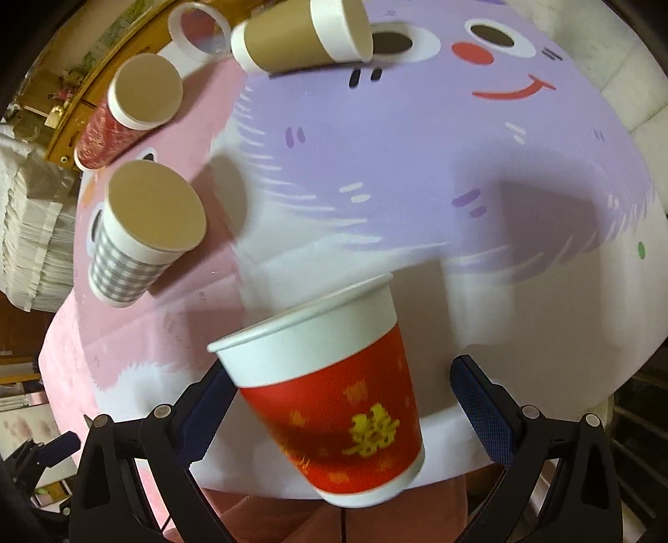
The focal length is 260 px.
Could you estimate how far the spot at pixel (x=378, y=363) is from the camera?
About 71 mm.
Can you measure the spot at pixel (x=159, y=315) to the spot at pixel (x=524, y=248)?
About 226 mm.
What's the z-distance of the spot at pixel (x=203, y=174) from the camera?
About 141 mm.
Determine whether the spot at pixel (x=497, y=135) is located at a distance greater than 76 mm from the camera.
Yep.
